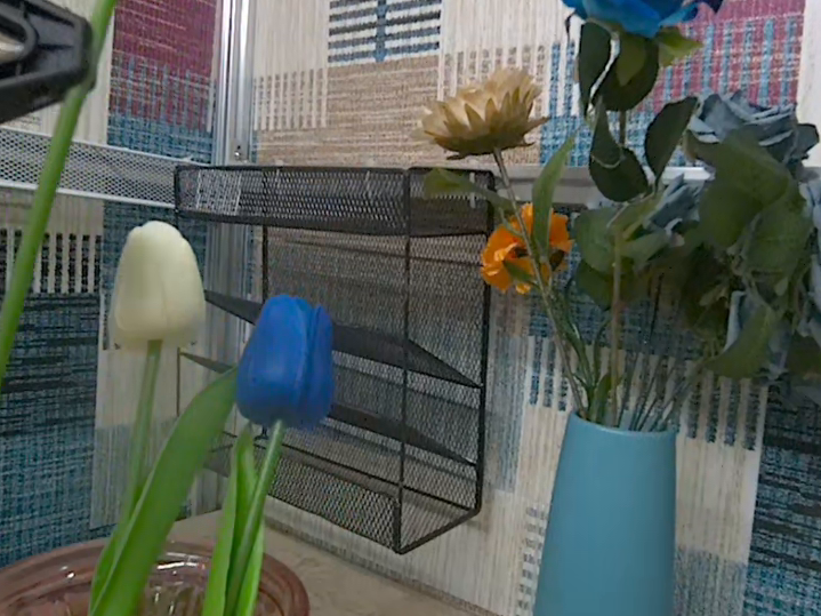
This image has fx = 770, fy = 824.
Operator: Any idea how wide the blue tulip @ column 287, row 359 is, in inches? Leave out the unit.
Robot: 1.3
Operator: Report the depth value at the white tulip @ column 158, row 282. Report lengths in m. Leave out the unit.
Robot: 0.270
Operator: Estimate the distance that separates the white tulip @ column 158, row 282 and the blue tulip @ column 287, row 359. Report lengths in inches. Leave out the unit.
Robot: 2.0
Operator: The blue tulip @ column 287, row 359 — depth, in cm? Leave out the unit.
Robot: 26.8
